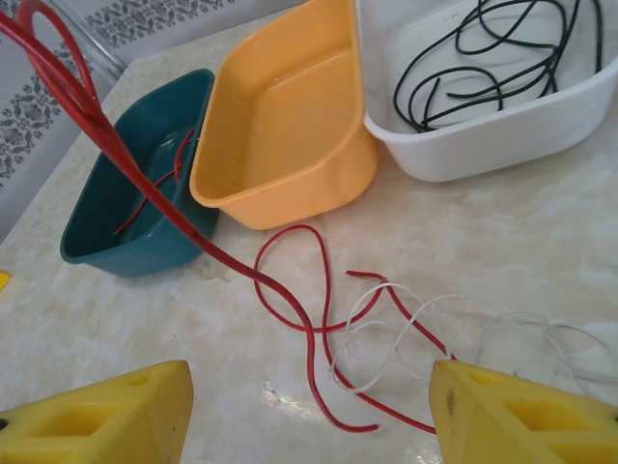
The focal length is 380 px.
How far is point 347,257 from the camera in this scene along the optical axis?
11.58 inches

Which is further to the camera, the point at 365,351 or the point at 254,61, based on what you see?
the point at 254,61

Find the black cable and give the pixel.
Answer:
[496, 86]

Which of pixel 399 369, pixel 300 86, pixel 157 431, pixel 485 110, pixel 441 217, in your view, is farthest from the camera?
pixel 300 86

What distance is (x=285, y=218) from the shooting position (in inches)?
12.51

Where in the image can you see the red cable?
[311,340]

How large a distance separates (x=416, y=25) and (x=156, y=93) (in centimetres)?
31.5

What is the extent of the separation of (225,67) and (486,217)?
319 mm

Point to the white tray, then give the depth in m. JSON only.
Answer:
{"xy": [463, 155], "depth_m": 0.247}

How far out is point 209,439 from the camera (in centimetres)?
27.0

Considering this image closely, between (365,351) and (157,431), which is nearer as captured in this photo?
(157,431)

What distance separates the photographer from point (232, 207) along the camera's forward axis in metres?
0.298

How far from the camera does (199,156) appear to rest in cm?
34.4

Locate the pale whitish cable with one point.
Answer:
(409, 321)

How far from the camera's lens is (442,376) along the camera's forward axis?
8.7cm

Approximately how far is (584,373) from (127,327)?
0.367 meters

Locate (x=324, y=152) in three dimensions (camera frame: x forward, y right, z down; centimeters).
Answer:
(35.9, 1.5, -7.9)

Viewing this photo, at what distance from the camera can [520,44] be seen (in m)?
0.313

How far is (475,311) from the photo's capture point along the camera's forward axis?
230 millimetres

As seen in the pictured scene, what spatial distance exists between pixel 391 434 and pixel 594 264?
151mm

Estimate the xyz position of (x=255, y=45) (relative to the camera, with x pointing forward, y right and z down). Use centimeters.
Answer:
(42.6, -6.1, -21.4)

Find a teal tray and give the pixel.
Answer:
(135, 193)

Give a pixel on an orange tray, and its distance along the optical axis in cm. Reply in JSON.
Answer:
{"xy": [280, 126], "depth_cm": 41.6}
